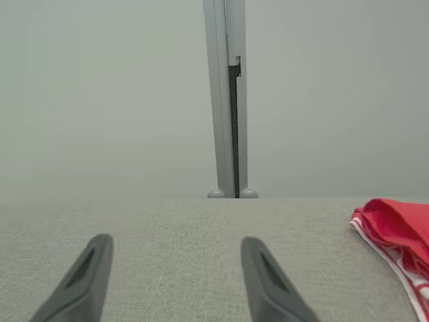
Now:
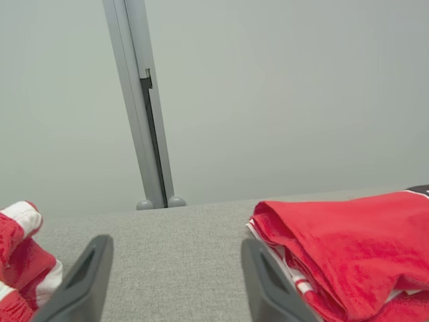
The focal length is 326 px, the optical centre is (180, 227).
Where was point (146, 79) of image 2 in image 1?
[235, 67]
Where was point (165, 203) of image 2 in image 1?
[236, 194]
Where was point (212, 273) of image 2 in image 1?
[316, 267]
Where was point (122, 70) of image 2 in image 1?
[212, 58]
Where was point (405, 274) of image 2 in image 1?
out of view
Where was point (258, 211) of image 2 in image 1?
[370, 209]
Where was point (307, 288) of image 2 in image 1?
out of view
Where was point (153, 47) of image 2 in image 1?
[247, 35]
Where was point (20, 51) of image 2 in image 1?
[115, 35]
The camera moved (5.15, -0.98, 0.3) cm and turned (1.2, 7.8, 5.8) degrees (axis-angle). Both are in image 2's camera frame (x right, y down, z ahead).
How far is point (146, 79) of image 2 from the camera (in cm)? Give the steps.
Same point in image 1: (235, 67)
Lens distortion: small
With the camera's turn undone = (235, 67) rotated by (-1.2, -7.8, -5.8) degrees = (174, 75)
Disparity in x = 174 - 146 = 28 px
Pixels from centre = 174 - 180 = -6 px
Depth = (focal length × move right - pixels from centre × move ahead) / disparity = (326 × 5.15 - (-6) × 0.3) / 28 = (1678.9 - (-1.8)) / 28 = 1680.7 / 28 = 60.0 cm
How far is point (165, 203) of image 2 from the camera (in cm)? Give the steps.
Same point in image 1: (236, 194)
Lens distortion: small
With the camera's turn undone = (236, 194) rotated by (-1.2, -7.8, -5.8) degrees = (188, 198)
Disparity in x = 188 - 165 = 23 px
Pixels from centre = 188 - 180 = 8 px
Depth = (focal length × move right - pixels from centre × move ahead) / disparity = (326 × 5.15 - 8 × 0.3) / 23 = (1678.9 - 2.4) / 23 = 1676.5 / 23 = 72.9 cm
